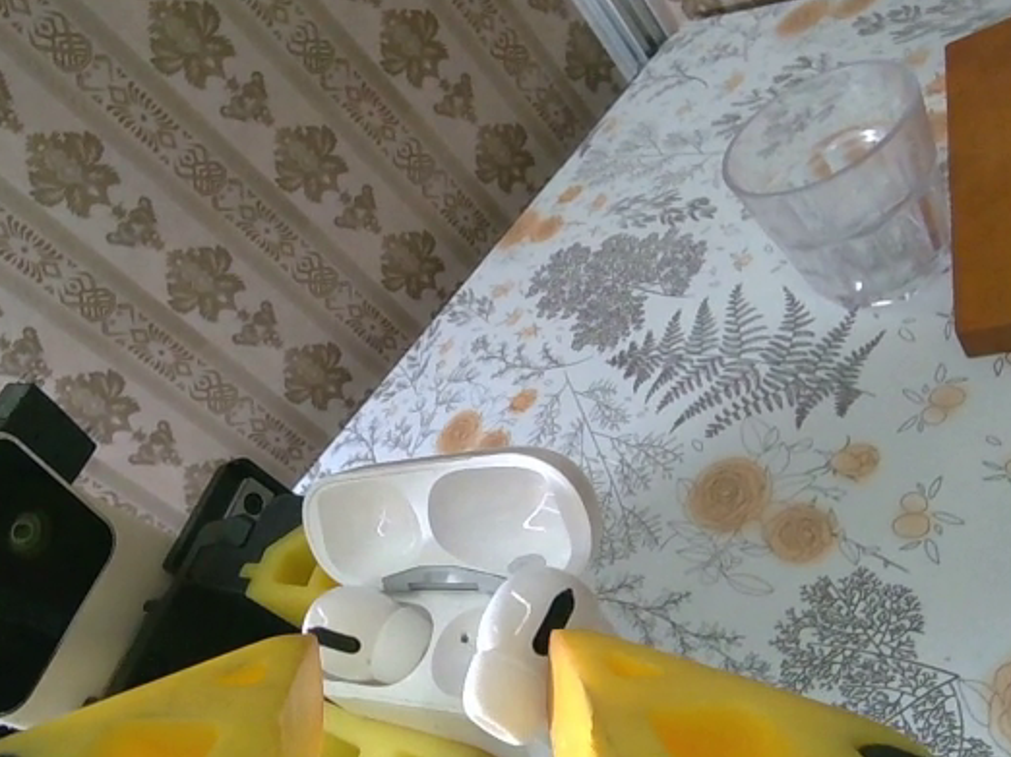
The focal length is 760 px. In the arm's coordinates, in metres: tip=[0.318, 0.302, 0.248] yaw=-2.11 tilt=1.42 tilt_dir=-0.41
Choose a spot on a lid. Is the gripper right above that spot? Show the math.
Lid: pixel (487, 512)
Where the gripper would land: (501, 713)
Error right in the picture ≈ 0.004 m
Error up in the picture ≈ 0.029 m
Picture right, in the arm's axes = (cos(yaw), sin(yaw)) = (cos(-2.11), sin(-2.11)) = (-0.513, -0.858)
Picture up, in the arm's axes = (-sin(yaw), cos(yaw)) = (0.858, -0.513)
Move = error right × picture right + error up × picture up = 0.004 × (-0.513, -0.858) + 0.029 × (0.858, -0.513) = (0.023, -0.018) m
Target = tip + move = (0.318, 0.302) + (0.023, -0.018) = (0.341, 0.284) m
Length of the move = √(0.023² + (-0.018)²) = 0.029 m
Lined up (within 0.02 m)? 0.029 ≥ 0.02, so no
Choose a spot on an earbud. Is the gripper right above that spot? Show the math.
Earbud: pixel (374, 637)
Where the gripper would land: (501, 713)
Error right in the picture ≈ -0.023 m
Error up in the picture ≈ 0.020 m
Picture right, in the arm's axes = (cos(yaw), sin(yaw)) = (cos(-2.11), sin(-2.11)) = (-0.513, -0.858)
Picture up, in the arm's axes = (-sin(yaw), cos(yaw)) = (0.858, -0.513)
Move = error right × picture right + error up × picture up = -0.023 × (-0.513, -0.858) + 0.020 × (0.858, -0.513) = (0.029, 0.009) m
Target = tip + move = (0.318, 0.302) + (0.029, 0.009) = (0.347, 0.311) m
Length of the move = √(0.029² + 0.009²) = 0.030 m
Lined up (within 0.02 m)? 0.030 ≥ 0.02, so no
